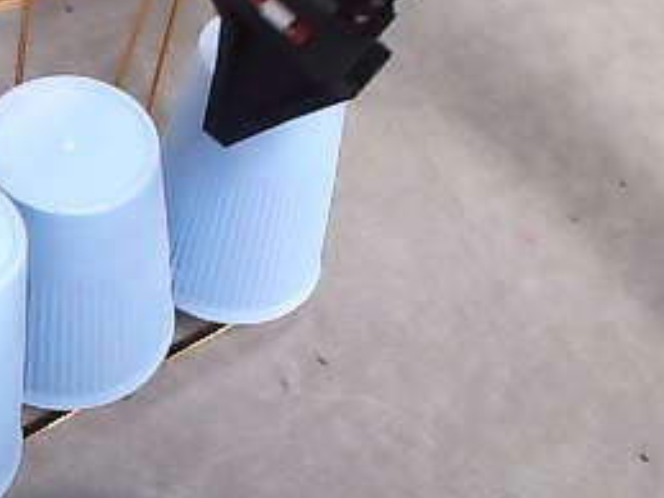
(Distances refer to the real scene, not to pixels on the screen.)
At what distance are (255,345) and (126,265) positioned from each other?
15.6cm

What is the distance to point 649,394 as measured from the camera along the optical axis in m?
0.606

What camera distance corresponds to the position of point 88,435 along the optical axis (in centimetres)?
48.0

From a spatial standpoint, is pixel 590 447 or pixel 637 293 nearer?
pixel 590 447

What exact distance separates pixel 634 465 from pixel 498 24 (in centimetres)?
31.6

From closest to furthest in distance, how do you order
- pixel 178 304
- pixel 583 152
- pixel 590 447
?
1. pixel 178 304
2. pixel 590 447
3. pixel 583 152

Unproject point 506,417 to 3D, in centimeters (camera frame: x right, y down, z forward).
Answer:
(8.4, 8.1, 56.3)

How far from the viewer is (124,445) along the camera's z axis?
48.2 cm

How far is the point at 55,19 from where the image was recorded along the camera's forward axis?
0.626 m

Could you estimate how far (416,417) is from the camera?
1.788 feet

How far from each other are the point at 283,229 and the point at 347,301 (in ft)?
0.394

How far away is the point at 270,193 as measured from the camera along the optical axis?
0.445 metres

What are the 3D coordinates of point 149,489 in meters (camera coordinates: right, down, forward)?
(-0.075, 0.099, 0.474)

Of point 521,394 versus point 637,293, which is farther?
point 637,293

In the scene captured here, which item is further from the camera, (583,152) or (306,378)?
(583,152)

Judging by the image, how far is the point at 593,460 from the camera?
56.4cm

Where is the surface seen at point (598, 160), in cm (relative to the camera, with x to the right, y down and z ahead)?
(15.9, -5.2, 71.1)

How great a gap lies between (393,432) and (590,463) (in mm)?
102

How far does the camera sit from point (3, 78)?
586 mm

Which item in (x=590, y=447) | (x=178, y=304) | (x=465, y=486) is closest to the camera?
(x=178, y=304)

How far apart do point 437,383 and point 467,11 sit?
29.6cm

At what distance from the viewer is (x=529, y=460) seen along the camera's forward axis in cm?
55.1

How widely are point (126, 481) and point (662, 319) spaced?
0.319 metres
